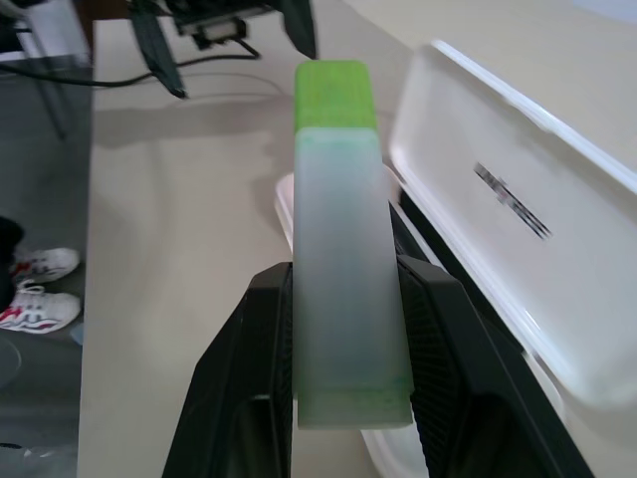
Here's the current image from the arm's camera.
Q1. The spot at (569, 177) further away than the spot at (107, 175)?
A) Yes B) No
A1. B

Q2. How much distance lies between the spot at (579, 305) and the spot at (572, 192), point to point?
A) 0.017m B) 0.088m C) 0.030m D) 0.051m
A2. D

Q3. Quick one: depth of the spot at (304, 116)?
A) 0.268m B) 0.173m C) 0.112m
A3. C

Q4. Measured from the camera, is the spot at (572, 192) farther than the spot at (266, 339)?
A) No B) Yes
A4. B

Q5. Say the depth of the spot at (579, 305).
A) 0.174m B) 0.246m
A5. A

Q6. Report the depth value at the spot at (343, 146).
A) 0.057m B) 0.107m
A6. B

